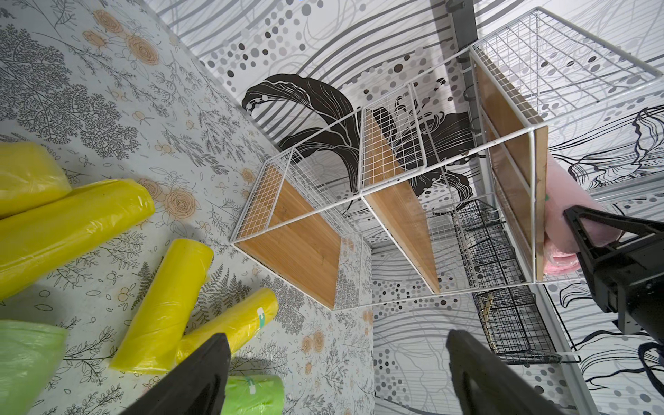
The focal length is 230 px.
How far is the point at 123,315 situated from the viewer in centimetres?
25.1

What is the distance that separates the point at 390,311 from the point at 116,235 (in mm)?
749

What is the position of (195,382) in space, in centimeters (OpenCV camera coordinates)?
(-4.6, 5.4, 7.7)

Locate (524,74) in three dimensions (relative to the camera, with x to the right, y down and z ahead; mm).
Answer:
(352, -234, 436)

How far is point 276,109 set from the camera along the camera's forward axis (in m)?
0.52

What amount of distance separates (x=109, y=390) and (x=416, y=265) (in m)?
0.39

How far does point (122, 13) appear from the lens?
334 mm

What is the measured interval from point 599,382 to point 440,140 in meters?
0.57

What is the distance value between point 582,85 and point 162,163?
2.409 ft

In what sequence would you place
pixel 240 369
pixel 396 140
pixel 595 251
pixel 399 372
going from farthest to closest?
1. pixel 399 372
2. pixel 396 140
3. pixel 240 369
4. pixel 595 251

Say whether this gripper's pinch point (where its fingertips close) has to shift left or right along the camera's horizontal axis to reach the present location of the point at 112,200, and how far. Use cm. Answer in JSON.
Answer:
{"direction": "left", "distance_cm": 22.2}

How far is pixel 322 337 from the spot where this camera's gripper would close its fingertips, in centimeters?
46.9

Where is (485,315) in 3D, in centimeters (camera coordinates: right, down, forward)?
(33.9, 22.8, 53.3)

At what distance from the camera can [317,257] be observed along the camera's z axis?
55.2 cm

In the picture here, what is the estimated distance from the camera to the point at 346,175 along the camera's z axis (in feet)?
2.16

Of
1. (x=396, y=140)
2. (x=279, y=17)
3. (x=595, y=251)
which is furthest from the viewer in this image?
(x=396, y=140)

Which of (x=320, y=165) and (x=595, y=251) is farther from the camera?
(x=320, y=165)

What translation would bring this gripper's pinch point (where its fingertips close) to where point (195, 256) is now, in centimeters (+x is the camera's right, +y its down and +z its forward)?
(-17.3, 0.5, 19.2)

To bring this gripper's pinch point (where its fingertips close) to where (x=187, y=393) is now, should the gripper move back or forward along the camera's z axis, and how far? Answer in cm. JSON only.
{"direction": "back", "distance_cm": 2.1}

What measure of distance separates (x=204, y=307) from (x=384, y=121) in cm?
47.8

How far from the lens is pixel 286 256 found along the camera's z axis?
18.42 inches

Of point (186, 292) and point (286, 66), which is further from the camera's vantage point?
point (286, 66)

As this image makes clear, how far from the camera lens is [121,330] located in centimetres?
24.7

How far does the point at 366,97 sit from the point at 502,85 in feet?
0.93

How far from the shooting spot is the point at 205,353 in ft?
0.28

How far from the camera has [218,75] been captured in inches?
18.45

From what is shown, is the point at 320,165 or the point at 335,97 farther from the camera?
the point at 320,165
